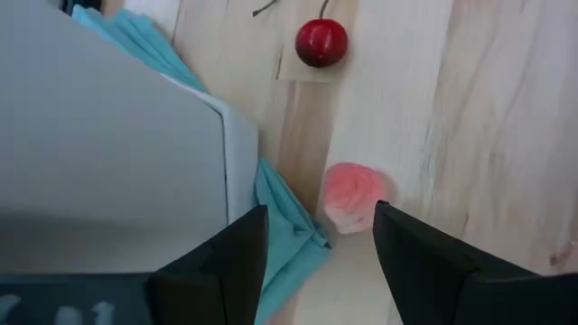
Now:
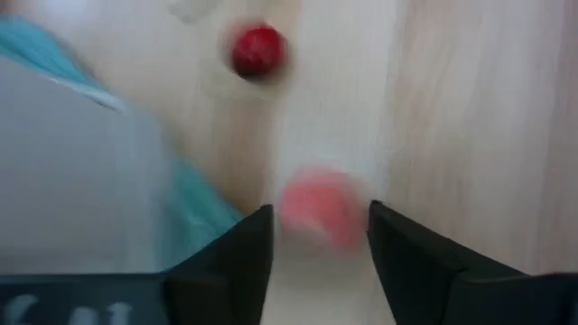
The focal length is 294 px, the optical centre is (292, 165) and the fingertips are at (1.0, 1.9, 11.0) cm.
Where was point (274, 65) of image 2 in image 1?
[336, 56]
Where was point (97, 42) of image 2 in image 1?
[192, 38]
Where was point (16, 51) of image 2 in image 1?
[132, 38]
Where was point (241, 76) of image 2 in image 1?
[309, 65]
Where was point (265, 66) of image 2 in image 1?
[331, 56]
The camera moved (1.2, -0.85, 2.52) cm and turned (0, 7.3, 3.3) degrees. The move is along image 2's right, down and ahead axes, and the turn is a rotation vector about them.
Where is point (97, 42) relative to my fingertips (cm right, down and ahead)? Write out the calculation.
Match in image 1: (192, 38)
Lens distortion: small
With the camera's turn undone = (192, 38) rotated by (0, -7.3, -3.3) degrees = (140, 38)
Parallax in x = 140 - 97 = 43 px
Pixels from centre = 140 - 292 = -152 px
Depth = (focal length * move right - pixels from centre * move ahead) / parallax = (294 * 1.2 - (-152) * 2.52) / 43 = (352.8 - (-383.04)) / 43 = 735.84 / 43 = 17.1 cm
Right of the camera: about -11.5 cm
Down from the camera: about -7.2 cm
From the fingertips = (right, down, depth) - fingertips = (-11.5, -7.2, 17.1) - (1.0, 1.9, 11.0) = (-12.5, -9.1, 6.1) cm
Between the fingers? no
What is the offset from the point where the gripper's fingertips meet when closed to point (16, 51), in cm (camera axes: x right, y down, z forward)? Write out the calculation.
Match in image 1: (132, 38)
Lens distortion: small
With the camera's turn undone = (132, 38) rotated by (0, -7.3, -3.3) degrees = (72, 39)
Parallax in x = 72 - 16 = 56 px
Pixels from centre = 72 - 292 = -220 px
Depth = (focal length * move right - pixels from centre * move ahead) / parallax = (294 * 1.2 - (-220) * 2.52) / 56 = (352.8 - (-554.4)) / 56 = 907.2 / 56 = 16.2 cm
Right of the camera: about -15.4 cm
Down from the camera: about -6.4 cm
From the fingertips = (right, down, depth) - fingertips = (-15.4, -6.4, 16.2) - (1.0, 1.9, 11.0) = (-16.4, -8.3, 5.2) cm
Between the fingers? no
